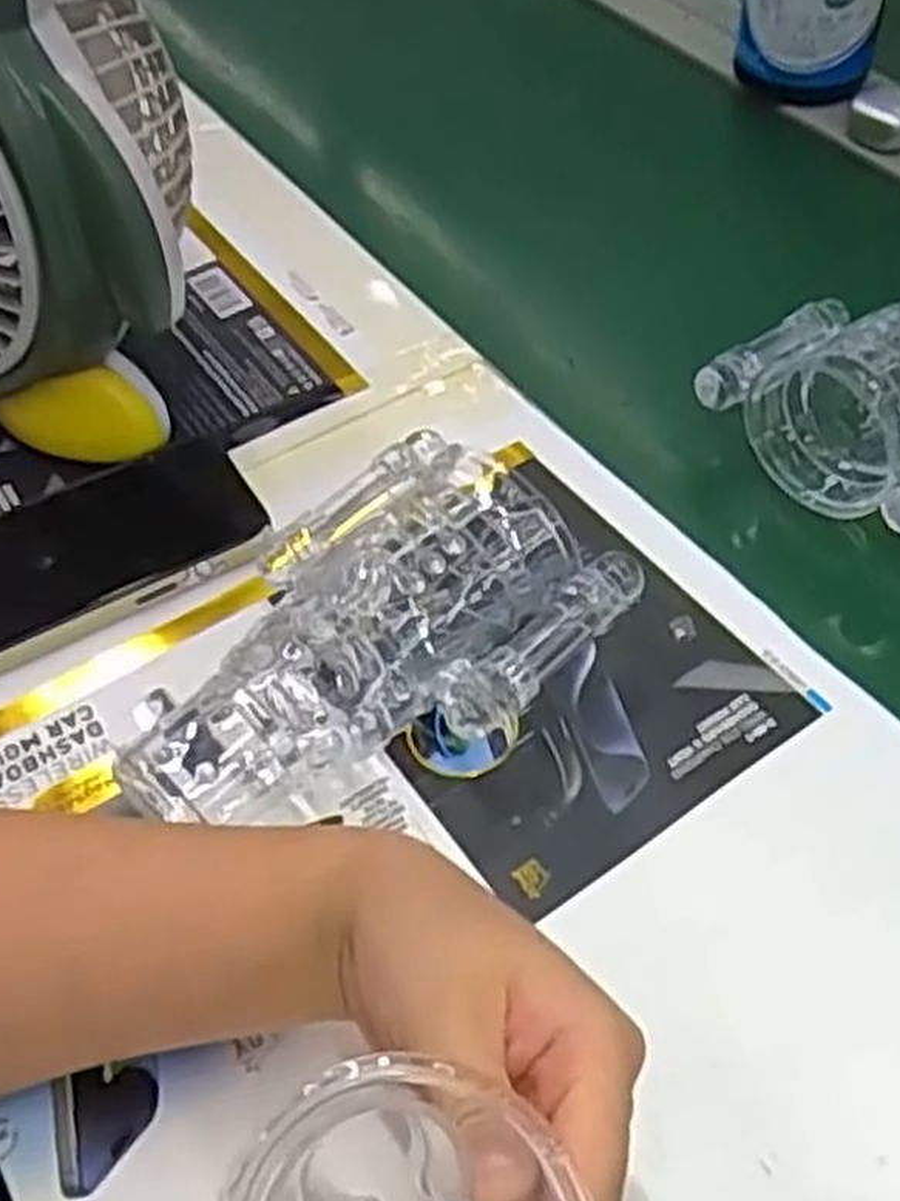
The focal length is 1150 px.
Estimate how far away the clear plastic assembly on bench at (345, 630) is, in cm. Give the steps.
Edges: (495, 458), (163, 822)
True span ≈ 18.4 cm
Apparent span = sqrt((495 - 163)^2 + (822 - 458)^2) = 493 px
Depth = focal length * true span / apparent span = 1150 * 18.4 / 493 = 42.9 cm
